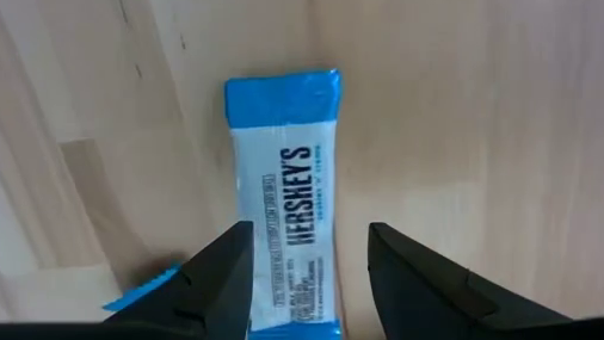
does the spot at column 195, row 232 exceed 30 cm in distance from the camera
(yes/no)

No.

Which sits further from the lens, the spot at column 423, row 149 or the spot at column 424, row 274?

The spot at column 423, row 149.

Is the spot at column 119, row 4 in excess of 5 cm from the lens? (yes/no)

Yes.

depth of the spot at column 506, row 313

Approx. 6.2 cm.

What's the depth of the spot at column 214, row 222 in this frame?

Approx. 13.7 cm.

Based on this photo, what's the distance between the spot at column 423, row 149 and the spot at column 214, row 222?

Approx. 7.5 cm.

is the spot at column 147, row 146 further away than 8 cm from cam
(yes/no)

Yes.

